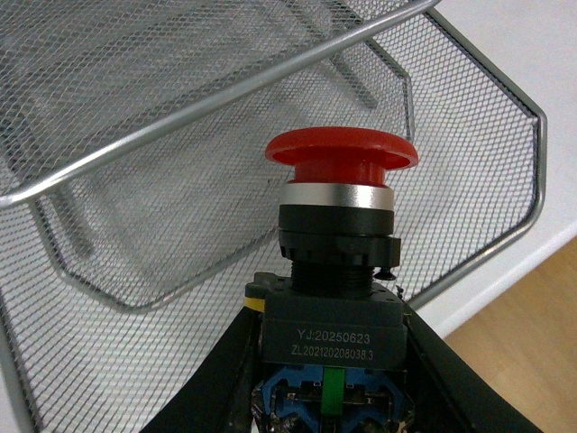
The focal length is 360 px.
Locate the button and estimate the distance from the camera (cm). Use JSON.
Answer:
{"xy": [342, 149], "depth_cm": 8.1}

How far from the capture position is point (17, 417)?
0.412ft

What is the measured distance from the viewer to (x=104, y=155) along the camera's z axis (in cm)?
12.7

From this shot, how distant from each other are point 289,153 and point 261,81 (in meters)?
0.075

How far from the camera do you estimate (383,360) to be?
76 mm

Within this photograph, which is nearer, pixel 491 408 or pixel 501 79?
pixel 491 408

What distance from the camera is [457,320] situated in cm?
26.2

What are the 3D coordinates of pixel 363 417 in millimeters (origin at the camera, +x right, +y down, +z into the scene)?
(16, 42, 78)

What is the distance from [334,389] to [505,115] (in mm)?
176

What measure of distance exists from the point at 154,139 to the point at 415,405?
0.120 meters

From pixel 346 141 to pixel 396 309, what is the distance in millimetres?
39

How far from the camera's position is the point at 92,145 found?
0.127 metres

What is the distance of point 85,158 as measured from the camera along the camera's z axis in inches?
4.90

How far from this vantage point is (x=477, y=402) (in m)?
0.064

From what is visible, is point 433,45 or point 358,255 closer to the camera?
point 358,255

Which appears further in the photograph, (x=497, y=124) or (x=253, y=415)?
(x=497, y=124)

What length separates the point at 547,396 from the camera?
0.948 meters

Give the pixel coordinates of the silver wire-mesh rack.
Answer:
(181, 189)

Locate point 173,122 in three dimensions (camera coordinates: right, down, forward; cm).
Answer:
(-4.4, -3.8, 13.7)
